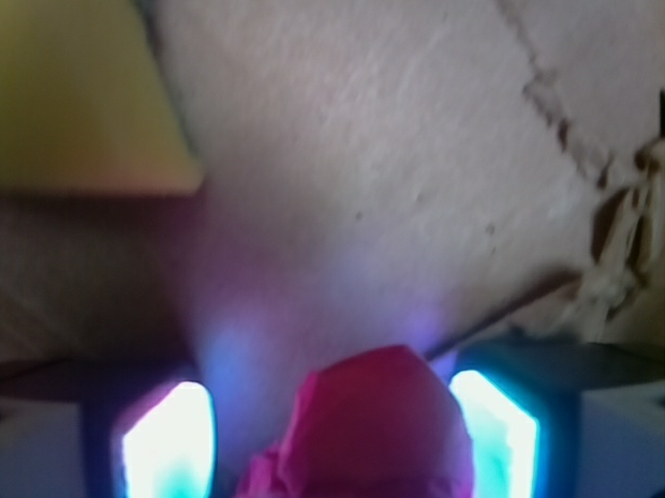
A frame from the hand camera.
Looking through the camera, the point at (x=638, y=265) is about 7 centimetres away.
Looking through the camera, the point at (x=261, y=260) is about 6 centimetres away.
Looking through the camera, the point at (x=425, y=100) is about 6 centimetres away.
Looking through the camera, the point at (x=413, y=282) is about 6 centimetres away.
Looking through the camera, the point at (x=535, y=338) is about 7 centimetres away.
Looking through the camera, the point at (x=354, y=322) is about 6 centimetres away.
